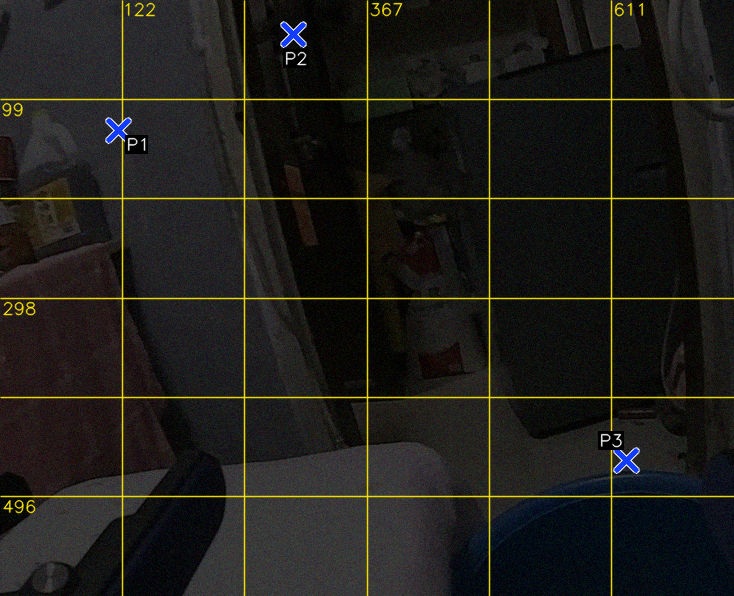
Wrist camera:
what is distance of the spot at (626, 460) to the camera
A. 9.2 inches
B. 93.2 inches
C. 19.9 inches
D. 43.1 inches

D

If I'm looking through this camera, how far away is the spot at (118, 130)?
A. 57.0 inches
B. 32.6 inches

B

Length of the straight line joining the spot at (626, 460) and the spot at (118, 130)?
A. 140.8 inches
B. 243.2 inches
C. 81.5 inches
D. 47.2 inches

D

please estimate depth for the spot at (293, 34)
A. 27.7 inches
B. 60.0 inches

B

